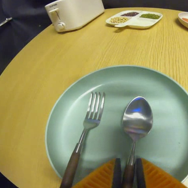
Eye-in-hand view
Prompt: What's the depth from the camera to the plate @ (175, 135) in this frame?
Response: Around 136 millimetres.

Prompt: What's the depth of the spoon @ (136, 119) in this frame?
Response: Around 164 millimetres.

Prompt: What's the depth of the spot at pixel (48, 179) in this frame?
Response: Around 166 millimetres.

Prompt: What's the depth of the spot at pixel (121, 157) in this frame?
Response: Around 146 millimetres.

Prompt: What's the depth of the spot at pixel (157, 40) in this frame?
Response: Around 265 millimetres.

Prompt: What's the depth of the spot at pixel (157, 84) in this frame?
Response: Around 181 millimetres.

